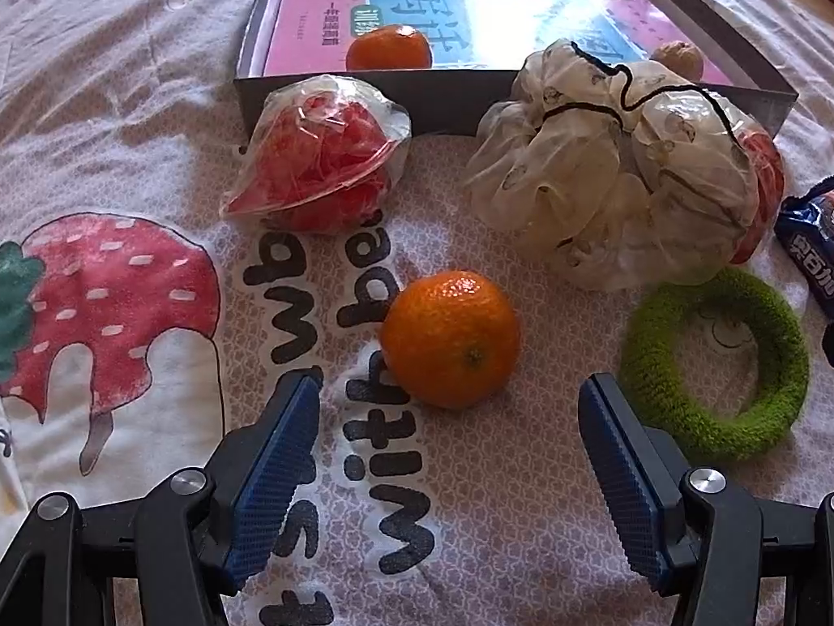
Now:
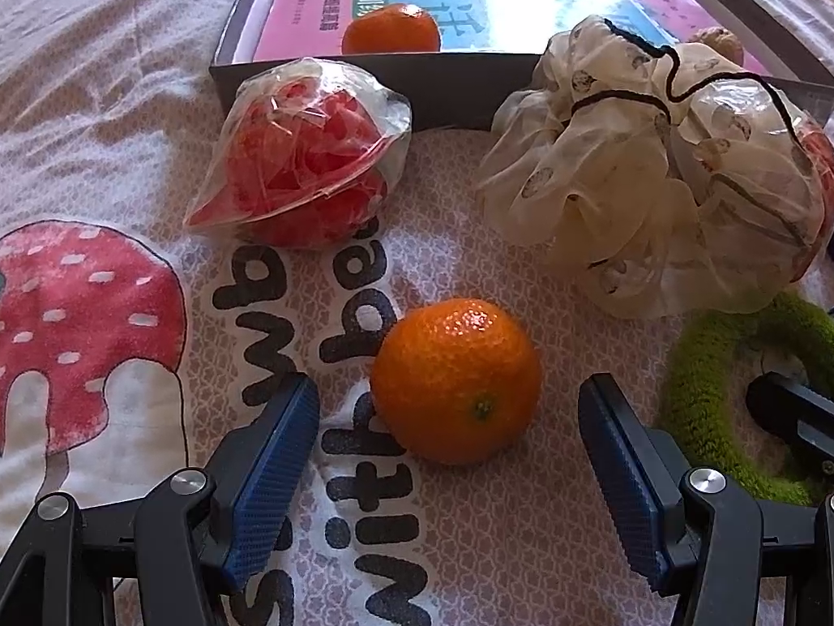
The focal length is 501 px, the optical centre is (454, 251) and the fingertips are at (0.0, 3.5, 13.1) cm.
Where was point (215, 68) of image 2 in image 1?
[238, 80]
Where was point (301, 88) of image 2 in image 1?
[322, 100]
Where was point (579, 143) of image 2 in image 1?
[549, 145]
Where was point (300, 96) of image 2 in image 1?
[322, 107]
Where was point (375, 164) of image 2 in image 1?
[383, 163]
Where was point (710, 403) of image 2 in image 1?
[659, 354]
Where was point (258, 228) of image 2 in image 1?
[288, 214]
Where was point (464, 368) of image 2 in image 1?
[458, 322]
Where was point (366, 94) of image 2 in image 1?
[375, 106]
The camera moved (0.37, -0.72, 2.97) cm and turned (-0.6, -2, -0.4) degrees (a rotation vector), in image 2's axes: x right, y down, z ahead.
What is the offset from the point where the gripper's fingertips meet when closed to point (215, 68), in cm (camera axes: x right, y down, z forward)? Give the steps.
Match in image 1: (238, 80)
Lens distortion: too large to triangulate
Estimated depth ≈ 15.1 cm
Right of the camera ≈ -8.3 cm
Down from the camera ≈ -6.3 cm
Offset = (right, down, depth) − fingertips = (-8.3, -6.3, 15.1) − (0.0, 3.5, 13.1) = (-8.3, -9.8, 2.0) cm
Between the fingers? no
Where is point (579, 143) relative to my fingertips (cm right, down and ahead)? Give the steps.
Match in image 1: (549, 145)
Lens distortion: too large to triangulate
Estimated depth ≈ 11.3 cm
Right of the camera = (x − centre x) × depth / focal length = (579 − 454) × 11.3 / 501 = 2.8 cm
Down from the camera = (y − centre y) × depth / focal length = (143 − 251) × 11.3 / 501 = -2.4 cm
Offset = (right, down, depth) − fingertips = (2.8, -2.4, 11.3) − (0.0, 3.5, 13.1) = (2.8, -5.9, -1.8) cm
Between the fingers? no
